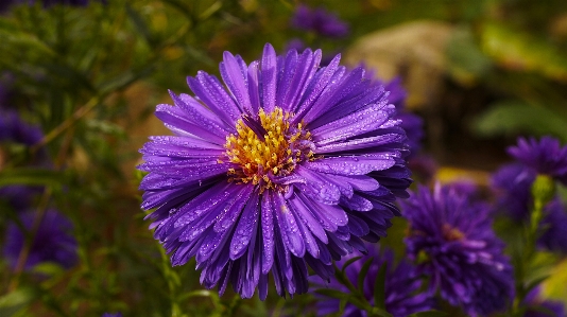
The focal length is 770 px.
the depth at the purple petal at [351, 164]?
10.7 cm

Find the distance between the narrow petal at [269, 77] and the purple aster flower at [274, 170].
1.4 cm

What's the camera's distance to the narrow petal at [269, 77]?
11.6 cm

For this image, determine the depth of the purple aster flower at [274, 170].
11.7 cm

